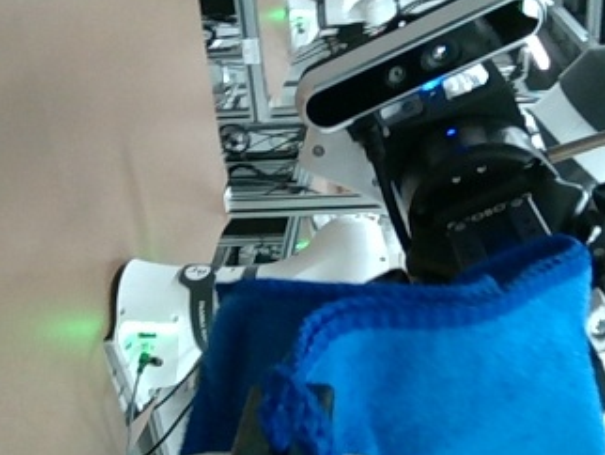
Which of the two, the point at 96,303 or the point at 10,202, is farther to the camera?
the point at 96,303

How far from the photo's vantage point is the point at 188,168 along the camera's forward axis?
150.3 centimetres

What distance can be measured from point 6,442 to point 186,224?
726 mm

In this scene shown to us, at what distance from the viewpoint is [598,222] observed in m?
0.31

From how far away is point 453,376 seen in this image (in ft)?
0.53

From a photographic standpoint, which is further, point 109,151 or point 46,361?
point 109,151

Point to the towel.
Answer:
(451, 369)

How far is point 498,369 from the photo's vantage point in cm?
16.5

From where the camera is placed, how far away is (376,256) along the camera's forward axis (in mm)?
1013

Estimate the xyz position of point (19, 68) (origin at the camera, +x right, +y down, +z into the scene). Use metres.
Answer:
(-0.324, -0.183, 0.837)

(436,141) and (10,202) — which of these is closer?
(436,141)

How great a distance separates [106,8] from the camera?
1092mm

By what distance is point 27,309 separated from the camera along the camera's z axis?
84.3 centimetres

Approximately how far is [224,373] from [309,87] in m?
0.20

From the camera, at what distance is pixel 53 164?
91.1 cm

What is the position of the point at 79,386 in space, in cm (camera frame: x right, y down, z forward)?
(-28.8, 20.5, 97.1)

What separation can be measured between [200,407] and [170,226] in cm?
121.2

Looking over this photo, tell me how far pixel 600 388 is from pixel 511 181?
0.11 m
